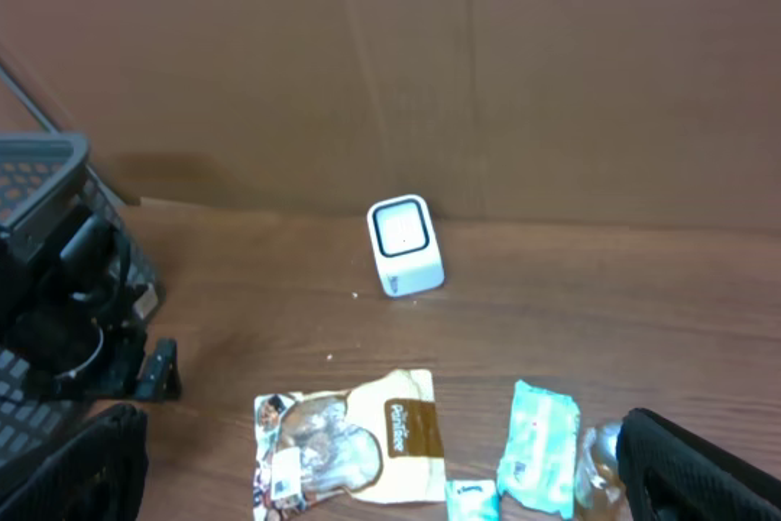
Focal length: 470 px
What is the current distance between the fingertips and the small bottle near 603,462? Reply in plain English.
The small bottle near 603,462 sits 336 mm from the gripper's fingertips.
